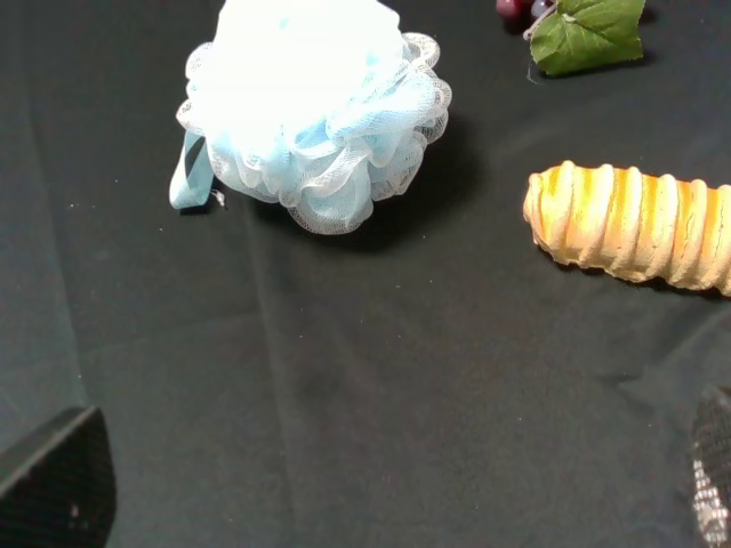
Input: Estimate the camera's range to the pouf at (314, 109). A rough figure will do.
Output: 36 centimetres
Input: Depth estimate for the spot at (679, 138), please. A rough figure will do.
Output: 46 centimetres
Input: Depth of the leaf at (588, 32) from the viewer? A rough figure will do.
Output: 46 centimetres
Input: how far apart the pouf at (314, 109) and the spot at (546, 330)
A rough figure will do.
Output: 18 centimetres
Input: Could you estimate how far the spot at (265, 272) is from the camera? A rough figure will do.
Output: 42 centimetres
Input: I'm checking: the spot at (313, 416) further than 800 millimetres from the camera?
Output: No
